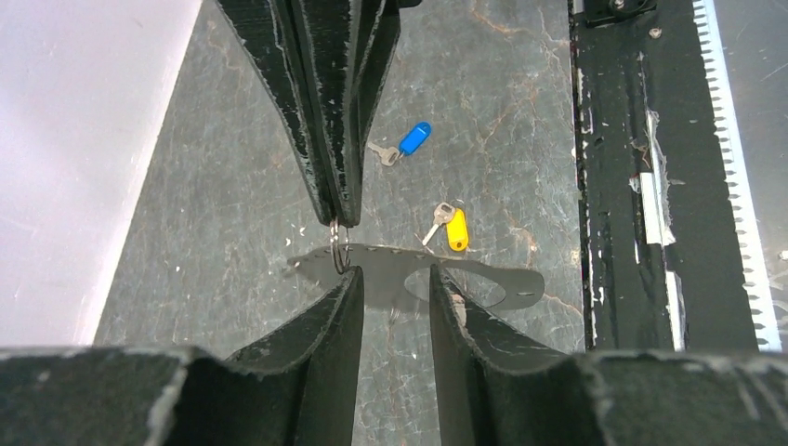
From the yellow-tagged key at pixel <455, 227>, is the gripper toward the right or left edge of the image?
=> left
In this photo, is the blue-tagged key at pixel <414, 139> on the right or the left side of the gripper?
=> right
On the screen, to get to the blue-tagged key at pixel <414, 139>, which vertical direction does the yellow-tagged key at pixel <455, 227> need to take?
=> up
